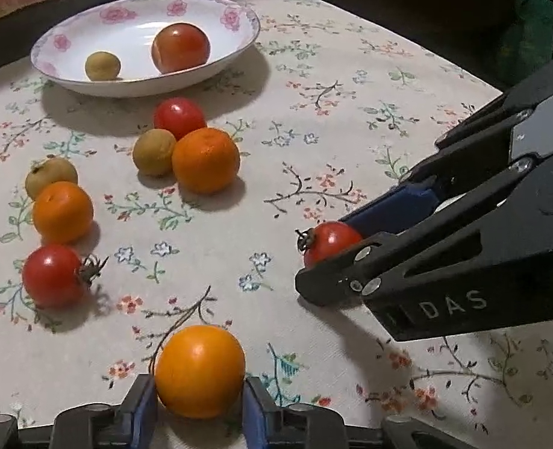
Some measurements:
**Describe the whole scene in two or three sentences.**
Small oranges, red tomatoes and olive-brown round fruits are spread over a pale cloth printed with flowers, and a white plate with a pink floral pattern holds some more at the back. A black robotic gripper reaches in from the right with a red tomato at its jaws. Another dark gripper at the bottom edge has an orange between its fingers.

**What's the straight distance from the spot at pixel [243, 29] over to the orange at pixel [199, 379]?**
28.8 cm

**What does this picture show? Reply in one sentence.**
Two dark robot grippers are handling small round fruits and tomatoes on a table covered with a floral cloth.

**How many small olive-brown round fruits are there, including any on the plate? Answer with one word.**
Three

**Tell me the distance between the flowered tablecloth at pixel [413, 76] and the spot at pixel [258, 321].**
25.8 cm

